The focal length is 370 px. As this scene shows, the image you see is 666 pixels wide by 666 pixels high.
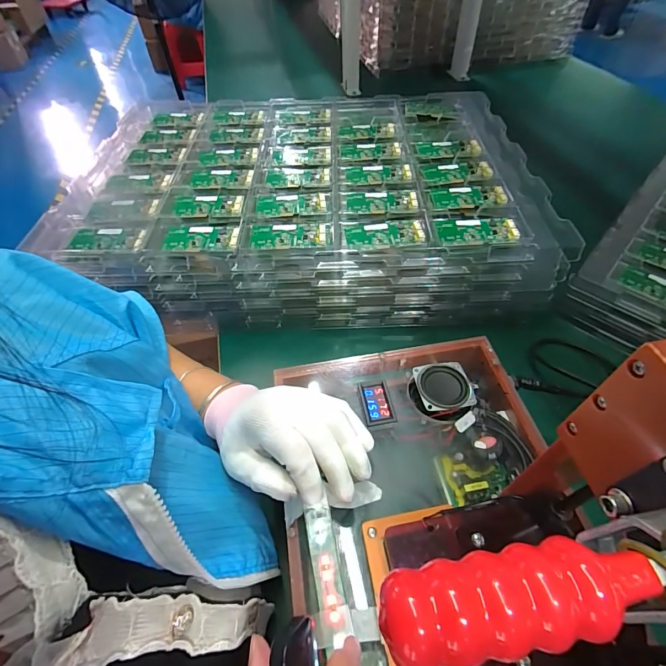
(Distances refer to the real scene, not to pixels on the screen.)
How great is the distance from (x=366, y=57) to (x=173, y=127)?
2.882ft

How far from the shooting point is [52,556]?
169 mm

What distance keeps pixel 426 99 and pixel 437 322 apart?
17.86 inches

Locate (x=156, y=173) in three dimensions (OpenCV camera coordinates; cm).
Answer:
(-27.5, -24.8, 57.3)

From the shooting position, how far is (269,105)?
0.692m

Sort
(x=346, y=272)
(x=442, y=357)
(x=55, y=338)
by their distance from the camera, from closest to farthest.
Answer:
1. (x=55, y=338)
2. (x=442, y=357)
3. (x=346, y=272)

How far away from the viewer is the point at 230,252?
45.0 centimetres

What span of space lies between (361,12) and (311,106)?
2.552 ft

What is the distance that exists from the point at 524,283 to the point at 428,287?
11.7 cm

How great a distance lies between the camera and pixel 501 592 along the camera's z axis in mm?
82

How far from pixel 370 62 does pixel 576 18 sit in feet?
2.109

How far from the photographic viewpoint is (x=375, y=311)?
1.636 feet

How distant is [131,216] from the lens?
1.624 ft

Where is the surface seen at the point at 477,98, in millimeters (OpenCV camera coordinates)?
(261, -424, 656)

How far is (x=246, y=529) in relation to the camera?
27.5cm

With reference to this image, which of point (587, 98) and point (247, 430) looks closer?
point (247, 430)

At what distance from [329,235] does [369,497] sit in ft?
1.018

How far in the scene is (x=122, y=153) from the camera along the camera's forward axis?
1.988 ft

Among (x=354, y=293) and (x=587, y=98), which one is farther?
(x=587, y=98)

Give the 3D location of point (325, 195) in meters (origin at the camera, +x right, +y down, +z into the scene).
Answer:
(-0.011, -0.195, 0.517)

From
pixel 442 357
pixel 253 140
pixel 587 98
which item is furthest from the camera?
pixel 587 98

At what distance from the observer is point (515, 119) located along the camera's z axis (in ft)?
3.617

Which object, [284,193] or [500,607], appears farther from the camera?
[284,193]
